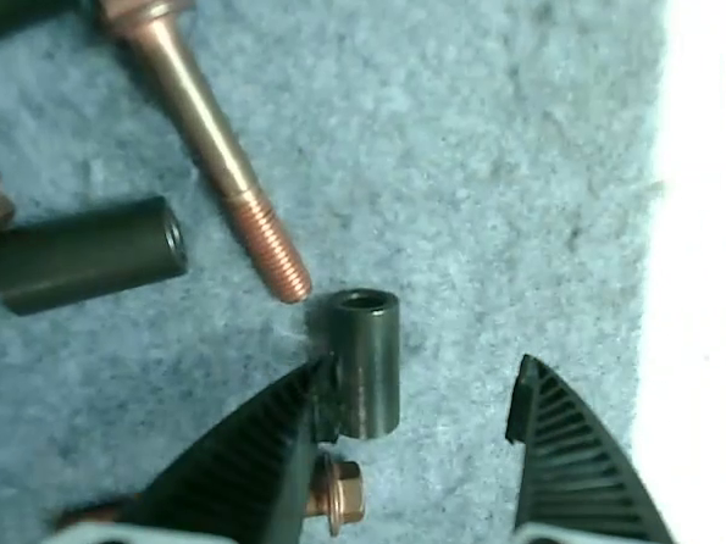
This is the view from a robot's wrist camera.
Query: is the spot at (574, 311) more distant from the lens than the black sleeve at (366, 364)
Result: yes
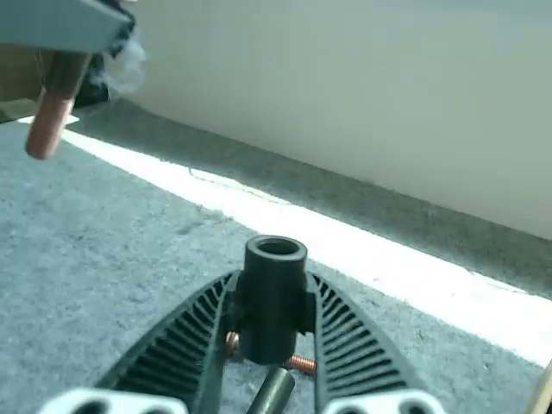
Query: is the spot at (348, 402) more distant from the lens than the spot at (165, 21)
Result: no
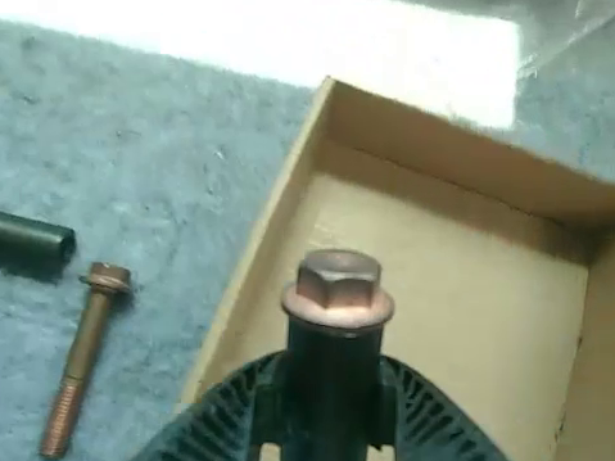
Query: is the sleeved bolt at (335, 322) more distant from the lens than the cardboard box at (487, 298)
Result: no
